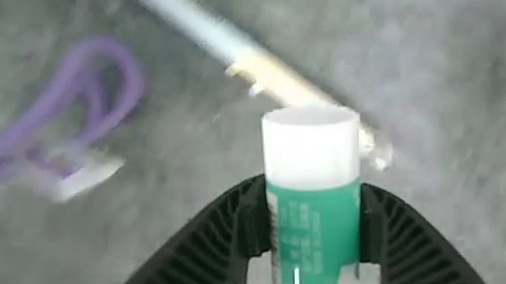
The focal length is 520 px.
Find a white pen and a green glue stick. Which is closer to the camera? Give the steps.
White pen: at (217, 43), depth ≈ 22.3 cm
Green glue stick: at (311, 216), depth ≈ 11.6 cm
Depths: 11.6 < 22.3
Closer: green glue stick
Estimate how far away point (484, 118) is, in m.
0.241
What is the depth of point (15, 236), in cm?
25.0
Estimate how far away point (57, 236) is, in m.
0.250
